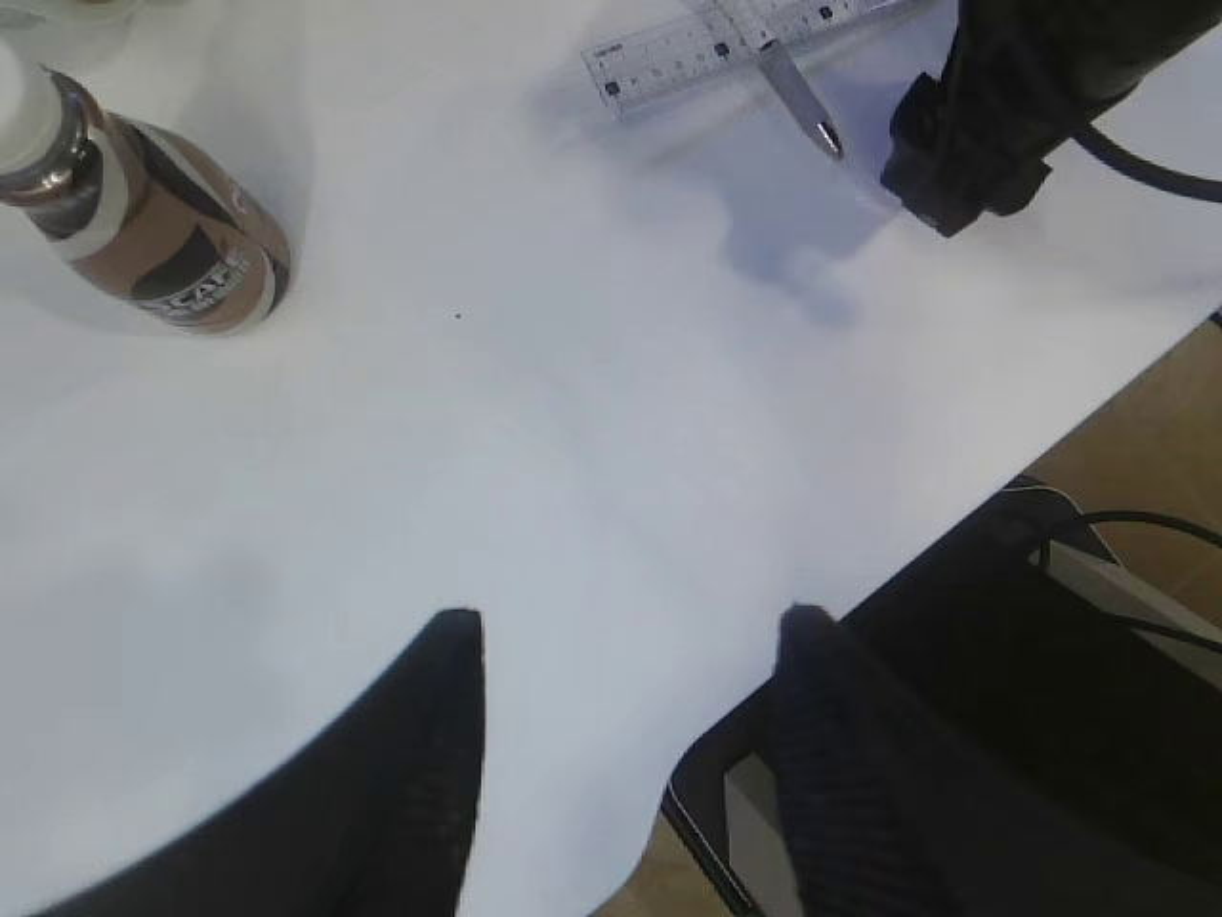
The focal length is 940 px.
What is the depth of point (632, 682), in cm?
37.3
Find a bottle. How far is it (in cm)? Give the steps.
Position in the image: (144, 218)
Endpoints: (87, 279), (167, 131)
Apparent span = sqrt((167 - 87)**2 + (279 - 131)**2) = 168 px
True span ~ 5.2 cm
Distance from the camera = focal length * true span / apparent span = 940 * 5.2 / 168 = 29.1 cm
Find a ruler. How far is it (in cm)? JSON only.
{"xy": [737, 46], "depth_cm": 39.7}
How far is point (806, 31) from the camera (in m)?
0.399
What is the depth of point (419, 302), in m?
0.385
